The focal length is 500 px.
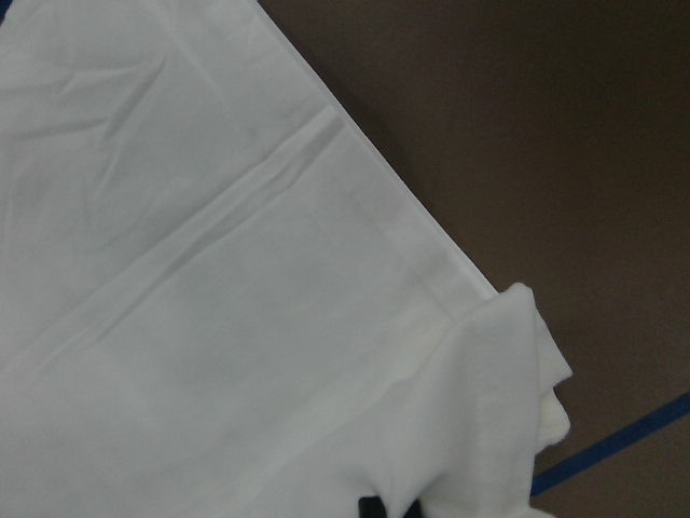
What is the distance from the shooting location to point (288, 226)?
0.900 feet

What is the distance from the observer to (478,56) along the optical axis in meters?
0.255

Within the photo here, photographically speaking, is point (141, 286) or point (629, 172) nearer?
point (629, 172)

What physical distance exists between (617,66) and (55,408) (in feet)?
1.227

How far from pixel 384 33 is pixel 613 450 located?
0.254 meters

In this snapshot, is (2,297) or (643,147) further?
(2,297)

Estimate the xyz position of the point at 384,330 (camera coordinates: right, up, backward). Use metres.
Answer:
(0.021, -0.040, -0.274)

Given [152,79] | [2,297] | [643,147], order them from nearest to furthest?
[643,147] → [152,79] → [2,297]

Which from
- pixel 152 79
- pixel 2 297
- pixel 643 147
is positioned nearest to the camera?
pixel 643 147

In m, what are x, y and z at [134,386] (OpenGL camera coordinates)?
(-0.128, -0.078, -0.300)

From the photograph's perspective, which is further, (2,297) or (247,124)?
(2,297)

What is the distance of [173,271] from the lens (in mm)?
287

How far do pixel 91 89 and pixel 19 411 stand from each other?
206 mm

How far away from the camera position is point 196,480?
298 mm

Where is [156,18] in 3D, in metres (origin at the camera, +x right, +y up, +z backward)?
(-0.102, 0.129, -0.269)

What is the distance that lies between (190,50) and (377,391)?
0.695 feet

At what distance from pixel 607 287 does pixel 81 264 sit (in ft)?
0.973

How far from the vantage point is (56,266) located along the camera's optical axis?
11.76 inches

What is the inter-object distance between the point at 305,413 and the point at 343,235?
0.104 metres

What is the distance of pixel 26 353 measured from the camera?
0.309 metres

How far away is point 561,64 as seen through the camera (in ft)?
0.821

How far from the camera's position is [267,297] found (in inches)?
11.08

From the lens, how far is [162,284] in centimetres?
28.9
